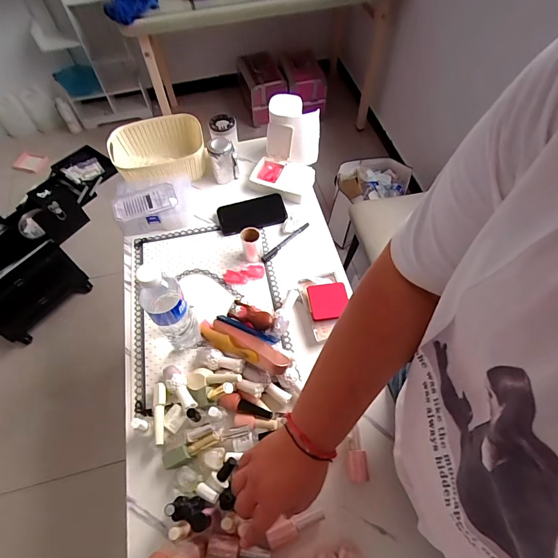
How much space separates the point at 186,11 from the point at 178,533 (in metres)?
1.583

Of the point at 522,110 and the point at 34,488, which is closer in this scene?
the point at 522,110

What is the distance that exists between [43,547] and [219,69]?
2259mm

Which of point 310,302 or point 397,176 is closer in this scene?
point 310,302

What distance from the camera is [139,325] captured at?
27.40 inches

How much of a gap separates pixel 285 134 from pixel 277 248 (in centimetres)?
28.3

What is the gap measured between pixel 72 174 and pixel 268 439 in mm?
1341

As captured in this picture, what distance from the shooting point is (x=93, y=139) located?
2.157 m

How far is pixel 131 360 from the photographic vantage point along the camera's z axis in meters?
0.658

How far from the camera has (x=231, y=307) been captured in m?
0.699

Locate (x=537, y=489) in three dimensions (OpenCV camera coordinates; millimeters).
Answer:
(144, 117, 203)

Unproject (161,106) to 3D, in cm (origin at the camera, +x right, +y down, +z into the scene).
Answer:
(-68.8, -100.9, 212.9)

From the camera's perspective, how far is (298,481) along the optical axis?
1.386ft

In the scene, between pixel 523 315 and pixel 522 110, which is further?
pixel 522 110

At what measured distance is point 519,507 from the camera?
210 millimetres

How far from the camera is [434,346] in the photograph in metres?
0.359

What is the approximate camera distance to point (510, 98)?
250mm

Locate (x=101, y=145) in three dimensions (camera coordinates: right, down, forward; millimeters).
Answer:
(-1082, -814, 2216)

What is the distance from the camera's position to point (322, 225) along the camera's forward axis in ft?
2.623

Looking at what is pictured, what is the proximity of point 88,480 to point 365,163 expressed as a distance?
1608 millimetres

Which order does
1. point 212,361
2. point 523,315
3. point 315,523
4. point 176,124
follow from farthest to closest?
point 176,124 > point 212,361 > point 315,523 > point 523,315

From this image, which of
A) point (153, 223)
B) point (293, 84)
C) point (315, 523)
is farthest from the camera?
point (293, 84)

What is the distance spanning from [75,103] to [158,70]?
573 mm
